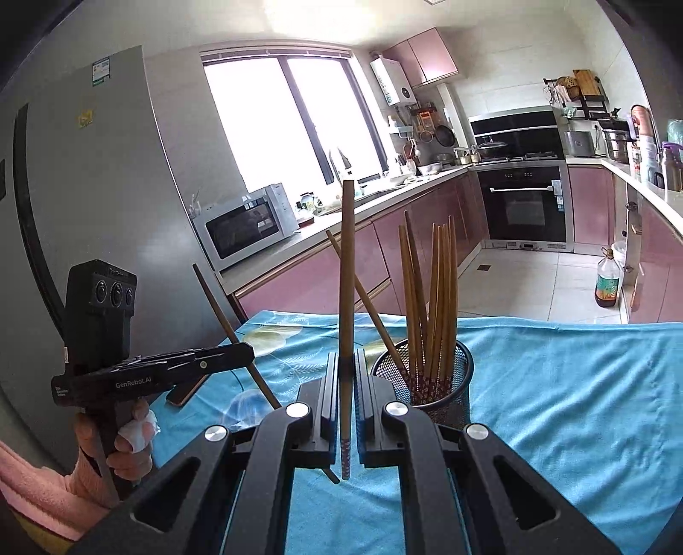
> Please report the distance between the lens and the phone located at (x=186, y=391). Give it in cm. Tell me briefly.
The phone located at (x=186, y=391) sits about 44.1 centimeters away.
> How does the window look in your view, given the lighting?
The window is overexposed, with bright daylight washing out whatever is outside.
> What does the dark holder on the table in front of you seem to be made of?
It seems to be made of black metal mesh.
> How far does the microwave located at (x=248, y=224) sit from point (x=473, y=143) in cm? Tell me briefly.
I get 235.4 centimeters.
> How far does the microwave located at (x=248, y=224) lie from the point of view of this shot in cm? Tell me briefly.
The camera is 99.6 centimeters from the microwave located at (x=248, y=224).
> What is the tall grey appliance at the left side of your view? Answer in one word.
Refrigerator
